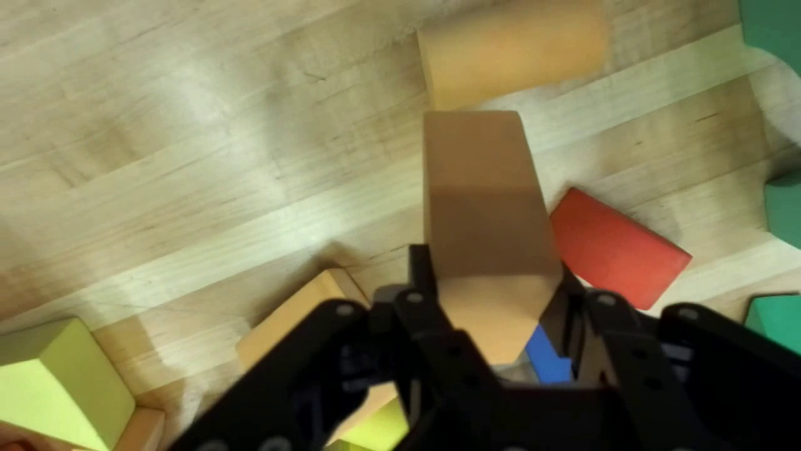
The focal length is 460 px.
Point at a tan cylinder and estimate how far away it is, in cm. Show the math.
Position in the image: (518, 46)
Endpoints: (424, 71), (605, 22)
Apparent size = √((605 − 424)² + (71 − 22)²) = 188 px
Actual size ≈ 7.5 cm
Distance from the camera = focal length × actual size / apparent size = 460 × 7.5 / 188 = 18.4 cm
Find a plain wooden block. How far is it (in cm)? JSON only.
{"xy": [332, 284], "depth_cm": 23.9}
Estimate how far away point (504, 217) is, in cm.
14.2
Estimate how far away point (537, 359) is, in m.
0.268
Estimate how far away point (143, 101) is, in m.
0.225
